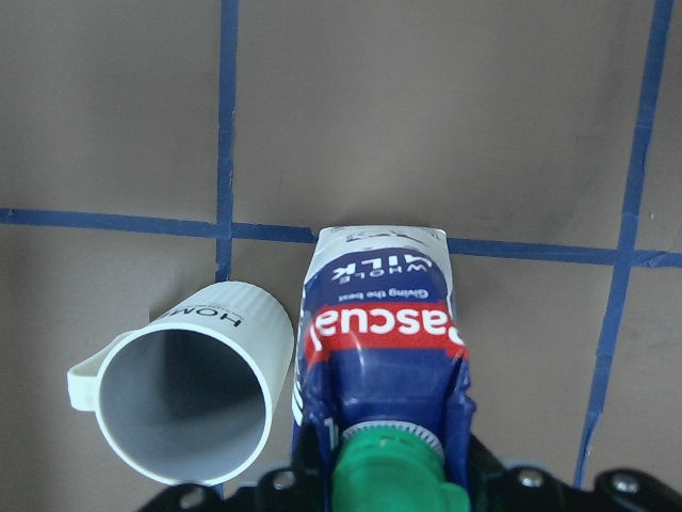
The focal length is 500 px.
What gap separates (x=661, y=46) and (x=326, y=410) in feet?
0.905

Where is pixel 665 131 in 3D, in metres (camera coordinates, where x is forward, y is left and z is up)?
(0.281, -0.184, 0.071)

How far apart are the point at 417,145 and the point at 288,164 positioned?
0.077 metres

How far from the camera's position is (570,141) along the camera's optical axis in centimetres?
28.5

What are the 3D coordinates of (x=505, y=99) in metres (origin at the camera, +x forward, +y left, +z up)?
(0.283, -0.093, 0.089)

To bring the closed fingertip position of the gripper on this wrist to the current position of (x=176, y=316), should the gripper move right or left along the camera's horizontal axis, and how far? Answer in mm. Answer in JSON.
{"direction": "left", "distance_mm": 91}

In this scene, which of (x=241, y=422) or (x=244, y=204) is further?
(x=244, y=204)

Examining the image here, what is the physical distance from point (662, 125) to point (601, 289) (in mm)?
100

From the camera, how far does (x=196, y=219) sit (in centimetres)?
30.8

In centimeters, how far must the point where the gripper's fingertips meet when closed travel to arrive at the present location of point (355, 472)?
3.8

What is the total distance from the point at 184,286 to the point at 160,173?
0.072 metres

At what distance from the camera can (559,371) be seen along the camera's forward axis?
31.2 centimetres

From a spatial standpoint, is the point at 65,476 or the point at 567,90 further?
the point at 65,476

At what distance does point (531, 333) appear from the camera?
308mm

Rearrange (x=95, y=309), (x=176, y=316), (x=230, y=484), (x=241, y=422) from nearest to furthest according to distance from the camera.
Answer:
(x=176, y=316)
(x=241, y=422)
(x=95, y=309)
(x=230, y=484)

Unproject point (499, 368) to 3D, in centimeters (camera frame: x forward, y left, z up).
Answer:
(31.4, -9.9, -7.1)

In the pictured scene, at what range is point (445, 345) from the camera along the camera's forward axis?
0.147 metres

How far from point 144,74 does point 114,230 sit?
0.319ft

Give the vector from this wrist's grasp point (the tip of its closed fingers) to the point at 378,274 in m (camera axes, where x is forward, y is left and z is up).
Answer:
(0.013, -0.001, 0.051)

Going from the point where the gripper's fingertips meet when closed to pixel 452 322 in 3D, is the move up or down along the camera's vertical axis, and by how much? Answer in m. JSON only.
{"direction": "up", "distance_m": 0.037}

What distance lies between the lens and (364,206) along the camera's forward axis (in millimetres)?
299

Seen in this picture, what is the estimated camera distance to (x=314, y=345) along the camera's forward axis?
0.151 meters

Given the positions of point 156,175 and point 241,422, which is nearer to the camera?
point 241,422

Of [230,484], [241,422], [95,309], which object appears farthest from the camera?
[230,484]

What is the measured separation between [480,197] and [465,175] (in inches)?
0.63

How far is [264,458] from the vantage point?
33.9 centimetres

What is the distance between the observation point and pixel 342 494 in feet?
0.403
